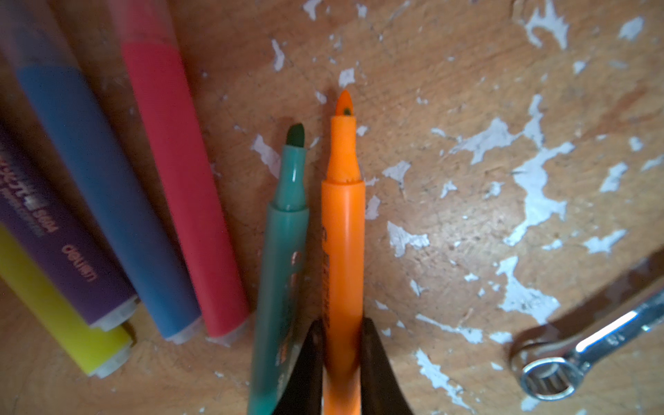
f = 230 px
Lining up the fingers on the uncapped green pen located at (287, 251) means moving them two centimetres left and four centimetres up.
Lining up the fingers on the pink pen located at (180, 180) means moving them five centimetres left and six centimetres up.
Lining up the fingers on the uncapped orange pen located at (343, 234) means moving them zero centimetres right and four centimetres up.
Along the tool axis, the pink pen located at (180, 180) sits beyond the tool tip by one centimetre.
